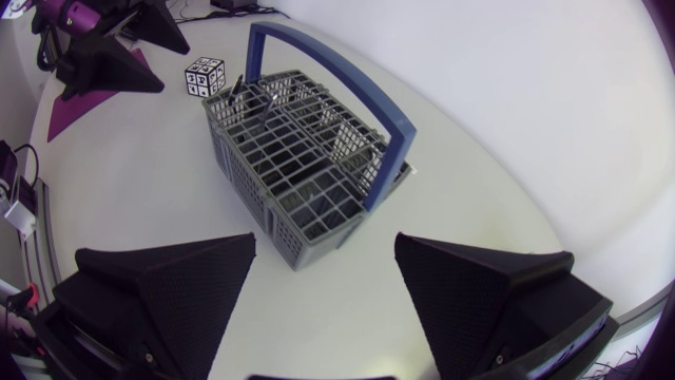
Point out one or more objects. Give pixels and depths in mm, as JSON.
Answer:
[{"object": "basket", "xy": [302, 158], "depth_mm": 231}]

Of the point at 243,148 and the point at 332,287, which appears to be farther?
the point at 332,287

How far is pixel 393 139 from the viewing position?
0.511 ft

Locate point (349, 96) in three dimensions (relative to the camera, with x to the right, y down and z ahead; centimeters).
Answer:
(4.9, -18.0, 51.0)

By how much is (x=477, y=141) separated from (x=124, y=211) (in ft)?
2.556

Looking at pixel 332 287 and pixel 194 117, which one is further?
pixel 194 117

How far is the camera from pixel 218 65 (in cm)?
39.9

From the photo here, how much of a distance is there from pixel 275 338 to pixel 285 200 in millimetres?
170

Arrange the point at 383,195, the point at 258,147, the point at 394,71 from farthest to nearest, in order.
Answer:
the point at 394,71
the point at 258,147
the point at 383,195

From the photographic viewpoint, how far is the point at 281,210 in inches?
7.63

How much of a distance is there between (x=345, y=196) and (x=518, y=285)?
0.592 ft

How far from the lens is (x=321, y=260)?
0.973 ft

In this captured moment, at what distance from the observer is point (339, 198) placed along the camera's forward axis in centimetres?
21.9

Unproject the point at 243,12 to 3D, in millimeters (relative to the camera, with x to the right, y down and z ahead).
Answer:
(-331, -649, 733)

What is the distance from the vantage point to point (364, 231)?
1.092ft

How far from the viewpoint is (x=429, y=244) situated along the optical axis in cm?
8.2

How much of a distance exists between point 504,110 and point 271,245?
0.591 meters

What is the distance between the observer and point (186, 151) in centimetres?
34.2
